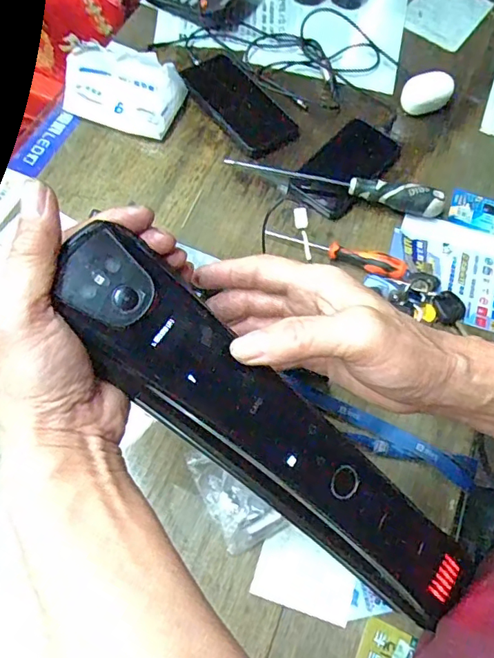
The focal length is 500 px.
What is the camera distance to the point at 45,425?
23.2 cm

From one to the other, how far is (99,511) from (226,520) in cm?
22.2

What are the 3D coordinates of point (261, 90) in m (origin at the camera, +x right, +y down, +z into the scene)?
(0.020, -0.316, 0.660)

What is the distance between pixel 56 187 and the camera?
59.2 cm

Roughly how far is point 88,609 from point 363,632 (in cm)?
29.8

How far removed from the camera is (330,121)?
647 millimetres

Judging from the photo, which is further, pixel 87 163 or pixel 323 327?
pixel 87 163

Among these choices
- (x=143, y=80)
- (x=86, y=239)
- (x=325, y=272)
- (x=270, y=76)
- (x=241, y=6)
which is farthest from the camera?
(x=241, y=6)

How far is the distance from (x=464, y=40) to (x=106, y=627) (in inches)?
34.07

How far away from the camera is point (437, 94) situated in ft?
2.116

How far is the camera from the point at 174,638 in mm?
204

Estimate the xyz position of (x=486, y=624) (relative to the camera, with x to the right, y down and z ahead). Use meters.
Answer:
(0.151, 0.187, 0.315)

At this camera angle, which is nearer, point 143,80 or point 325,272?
point 325,272

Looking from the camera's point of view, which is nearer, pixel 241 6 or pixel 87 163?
pixel 87 163

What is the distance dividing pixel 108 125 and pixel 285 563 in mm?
546

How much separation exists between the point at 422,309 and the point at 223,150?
12.49 inches

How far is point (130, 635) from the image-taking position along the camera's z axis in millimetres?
199

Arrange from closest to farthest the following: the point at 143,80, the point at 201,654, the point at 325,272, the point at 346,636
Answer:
the point at 201,654, the point at 325,272, the point at 346,636, the point at 143,80

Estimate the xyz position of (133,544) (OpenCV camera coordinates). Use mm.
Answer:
(-51, 97, 225)

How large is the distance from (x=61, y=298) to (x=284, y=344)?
111 mm

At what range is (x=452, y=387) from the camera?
25.9 centimetres

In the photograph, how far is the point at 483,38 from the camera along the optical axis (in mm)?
748

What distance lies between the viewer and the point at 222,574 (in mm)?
425
